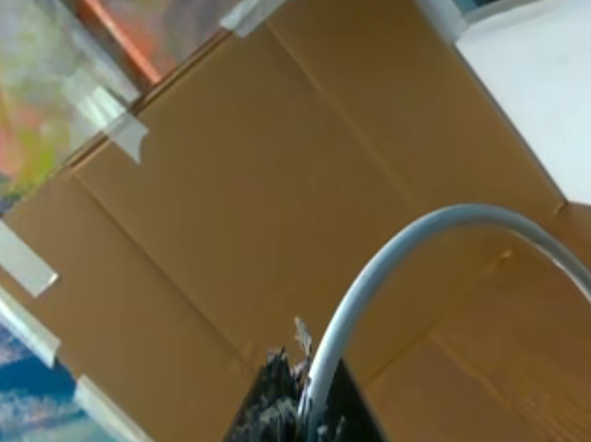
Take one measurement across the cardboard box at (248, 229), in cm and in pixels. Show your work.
Physical span ≈ 81.0 cm
Endpoints: (66, 364), (466, 69)
Apparent span = √((466 − 66)² + (364 − 69)²) = 497 px
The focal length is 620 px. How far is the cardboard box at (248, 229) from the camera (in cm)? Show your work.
Depth = focal length × physical span ÷ apparent span = 620 × 81.0 ÷ 497 = 101.0 cm
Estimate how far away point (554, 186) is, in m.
1.08
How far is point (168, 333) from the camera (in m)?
0.99
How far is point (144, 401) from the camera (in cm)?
99.1
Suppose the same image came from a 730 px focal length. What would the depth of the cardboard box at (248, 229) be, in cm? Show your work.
Depth = focal length × physical span ÷ apparent span = 730 × 81.0 ÷ 497 = 119.0 cm
